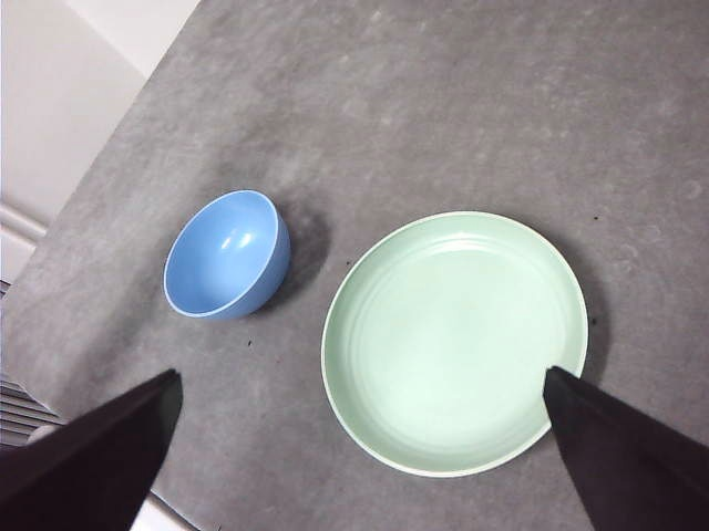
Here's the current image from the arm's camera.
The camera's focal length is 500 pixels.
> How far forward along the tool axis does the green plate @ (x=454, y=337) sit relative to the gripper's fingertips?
8.9in forward.
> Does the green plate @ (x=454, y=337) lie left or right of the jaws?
Hmm, right.
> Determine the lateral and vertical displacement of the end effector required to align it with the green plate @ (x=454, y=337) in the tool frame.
Go 2.7in right and 4.6in down.
